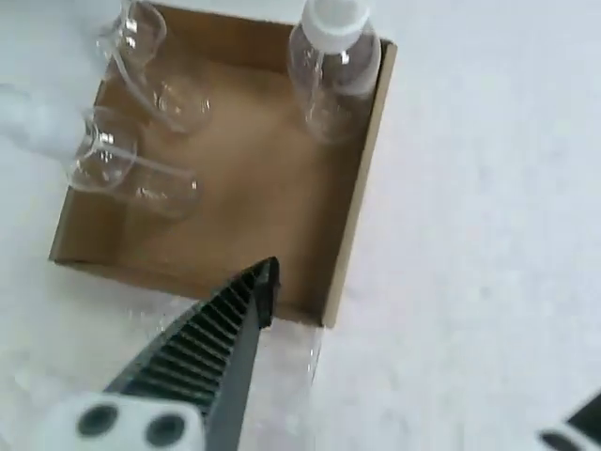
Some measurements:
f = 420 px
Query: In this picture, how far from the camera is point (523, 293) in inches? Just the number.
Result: 9.8
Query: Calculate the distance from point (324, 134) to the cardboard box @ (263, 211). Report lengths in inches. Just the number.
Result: 2.5
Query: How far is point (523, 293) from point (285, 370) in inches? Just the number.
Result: 5.8
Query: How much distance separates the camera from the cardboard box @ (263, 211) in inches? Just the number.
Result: 10.9
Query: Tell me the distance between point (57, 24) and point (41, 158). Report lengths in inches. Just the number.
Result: 4.2
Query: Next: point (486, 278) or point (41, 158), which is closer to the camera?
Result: point (486, 278)
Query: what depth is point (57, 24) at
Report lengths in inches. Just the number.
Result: 12.5
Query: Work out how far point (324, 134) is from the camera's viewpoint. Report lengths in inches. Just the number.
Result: 10.5
